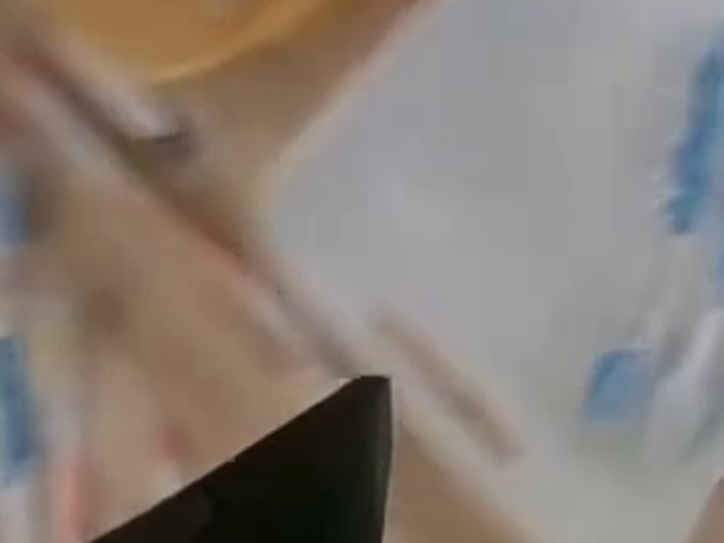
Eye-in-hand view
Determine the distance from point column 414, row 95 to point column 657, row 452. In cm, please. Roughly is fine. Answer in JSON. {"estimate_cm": 14}
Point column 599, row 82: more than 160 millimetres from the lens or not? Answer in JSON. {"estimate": true}
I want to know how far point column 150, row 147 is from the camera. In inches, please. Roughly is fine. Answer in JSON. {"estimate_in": 12}
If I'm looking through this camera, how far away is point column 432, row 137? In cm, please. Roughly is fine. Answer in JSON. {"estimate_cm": 28}
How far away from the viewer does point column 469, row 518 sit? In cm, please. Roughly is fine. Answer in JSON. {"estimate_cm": 31}
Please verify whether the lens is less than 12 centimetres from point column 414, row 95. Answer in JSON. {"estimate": false}
